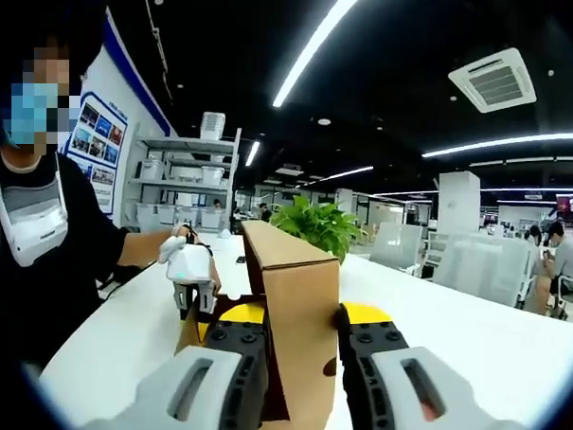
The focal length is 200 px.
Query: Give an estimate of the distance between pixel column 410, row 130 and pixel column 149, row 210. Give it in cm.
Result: 455.3
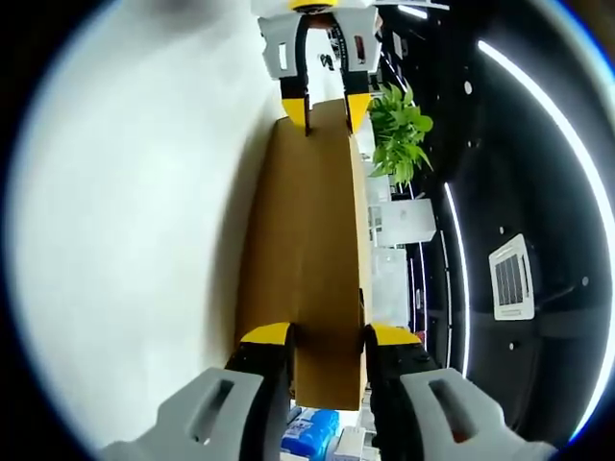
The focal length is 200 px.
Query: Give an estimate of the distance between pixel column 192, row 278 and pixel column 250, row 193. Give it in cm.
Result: 10.1
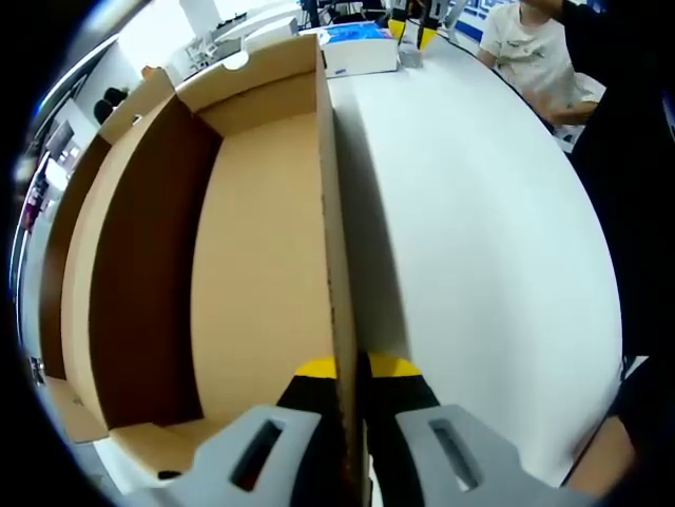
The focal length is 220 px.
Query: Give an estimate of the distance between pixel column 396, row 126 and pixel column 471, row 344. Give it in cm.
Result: 19.1
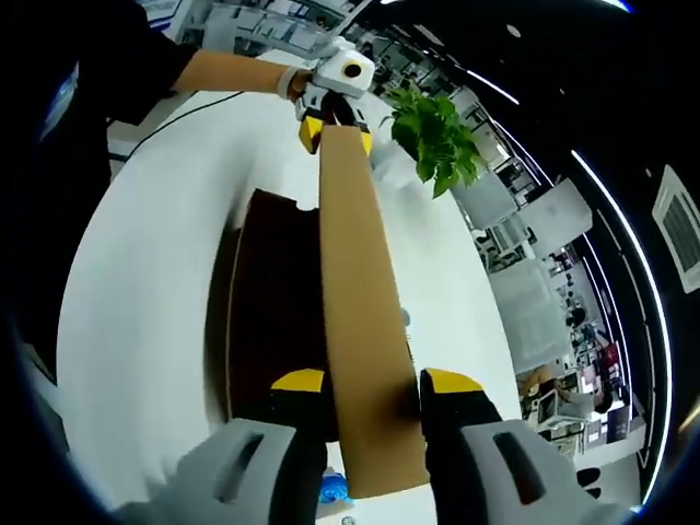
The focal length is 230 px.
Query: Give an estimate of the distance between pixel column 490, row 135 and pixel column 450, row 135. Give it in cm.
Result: 554.6
